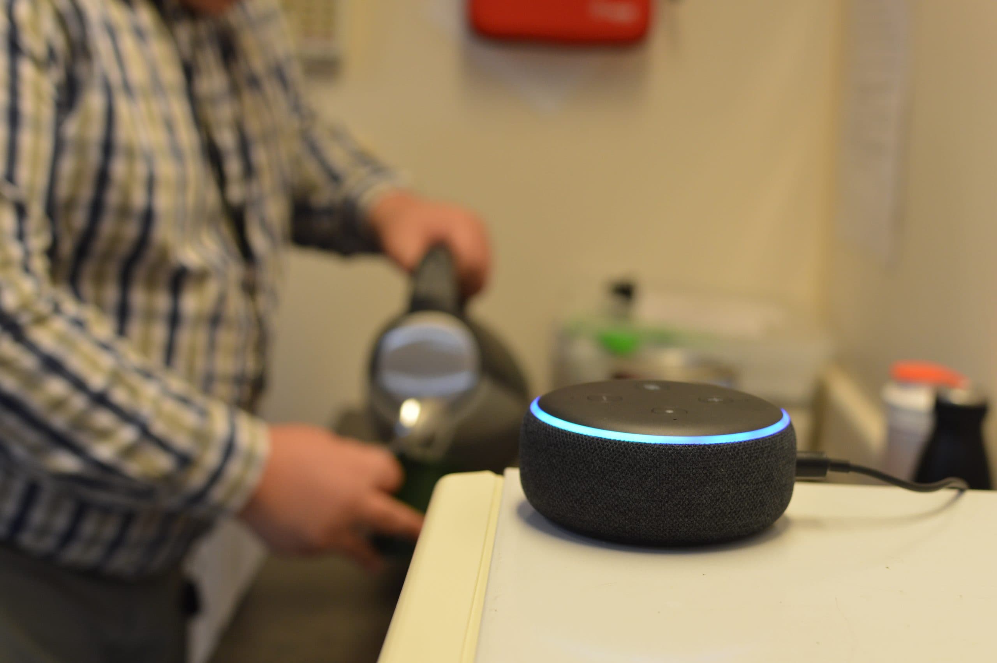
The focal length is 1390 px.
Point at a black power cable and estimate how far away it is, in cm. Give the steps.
Pixel: (841, 466)
Edge pixels: (797, 462), (966, 489)
Apparent span = √((966 - 797)² + (489 - 462)²) = 171 px
Real span ≈ 6.8 cm
Depth = focal length × real span / apparent span = 1390 × 6.8 / 171 = 55.3 cm
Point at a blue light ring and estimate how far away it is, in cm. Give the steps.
Pixel: (659, 437)
Edge pixels: (533, 415), (785, 429)
Apparent span = √((785 - 533)² + (429 - 415)²) = 252 px
Real span ≈ 9.2 cm
Depth = focal length × real span / apparent span = 1390 × 9.2 / 252 = 50.7 cm
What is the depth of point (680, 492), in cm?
50.3
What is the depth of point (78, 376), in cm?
72.3
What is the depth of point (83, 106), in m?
0.763
